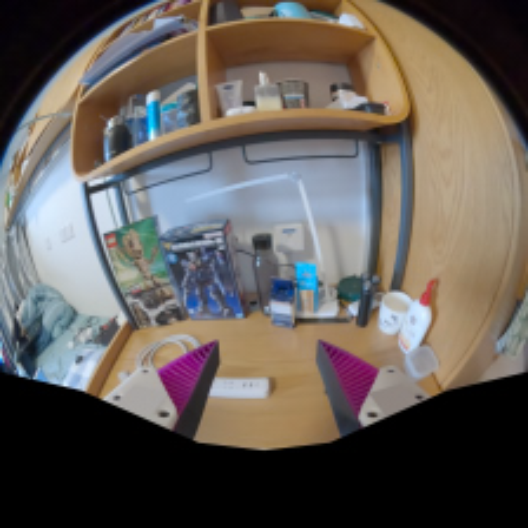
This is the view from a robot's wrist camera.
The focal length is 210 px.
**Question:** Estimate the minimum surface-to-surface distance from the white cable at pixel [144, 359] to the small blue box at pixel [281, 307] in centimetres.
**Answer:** 22 cm

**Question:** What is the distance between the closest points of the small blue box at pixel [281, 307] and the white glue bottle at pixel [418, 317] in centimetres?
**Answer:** 29 cm

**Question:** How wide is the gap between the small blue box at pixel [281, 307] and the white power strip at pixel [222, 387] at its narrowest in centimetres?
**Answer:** 19 cm

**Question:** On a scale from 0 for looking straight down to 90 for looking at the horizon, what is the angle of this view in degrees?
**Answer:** 63 deg

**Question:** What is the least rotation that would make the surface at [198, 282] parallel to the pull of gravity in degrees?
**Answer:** 3 deg

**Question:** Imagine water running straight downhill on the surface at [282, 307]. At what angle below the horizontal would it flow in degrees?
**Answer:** 90 deg

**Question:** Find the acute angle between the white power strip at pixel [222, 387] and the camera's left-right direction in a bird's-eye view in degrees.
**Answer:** 1 deg

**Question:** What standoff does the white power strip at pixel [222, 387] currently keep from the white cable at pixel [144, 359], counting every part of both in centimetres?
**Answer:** 16 cm

